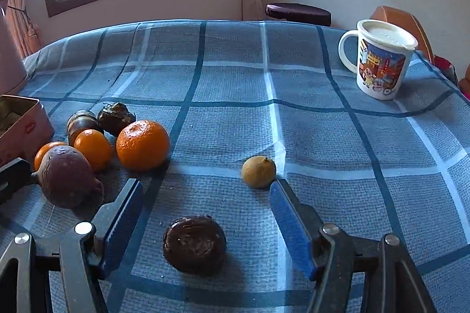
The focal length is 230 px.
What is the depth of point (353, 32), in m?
0.272
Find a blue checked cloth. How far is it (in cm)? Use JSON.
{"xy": [274, 110], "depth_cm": 24.3}
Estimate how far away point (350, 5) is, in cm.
170.9
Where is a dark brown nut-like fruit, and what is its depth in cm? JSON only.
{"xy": [193, 240], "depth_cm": 12.0}
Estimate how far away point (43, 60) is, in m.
0.432
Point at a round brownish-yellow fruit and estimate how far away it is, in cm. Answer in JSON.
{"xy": [257, 172], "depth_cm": 16.6}
